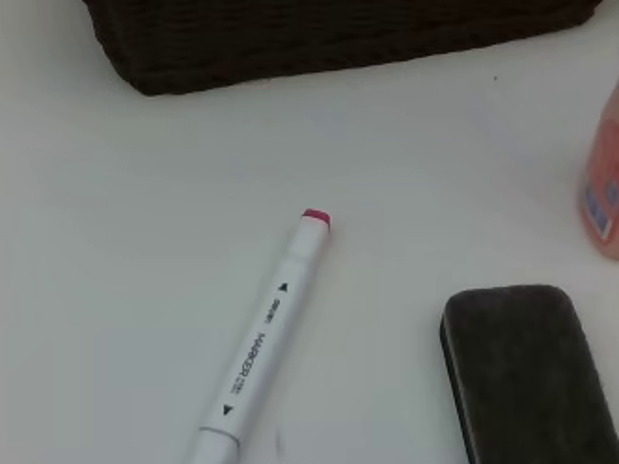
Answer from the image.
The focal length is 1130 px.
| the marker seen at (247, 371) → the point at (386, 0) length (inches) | 7.7 |
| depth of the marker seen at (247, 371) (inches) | 17.6 |
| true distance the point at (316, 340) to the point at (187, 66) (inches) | 6.2 |
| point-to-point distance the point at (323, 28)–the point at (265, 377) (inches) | 7.2 |
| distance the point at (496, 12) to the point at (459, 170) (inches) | 3.4 |
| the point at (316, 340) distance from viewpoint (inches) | 18.5 |
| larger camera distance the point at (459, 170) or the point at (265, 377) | point at (459, 170) |
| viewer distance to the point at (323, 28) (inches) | 21.4 |
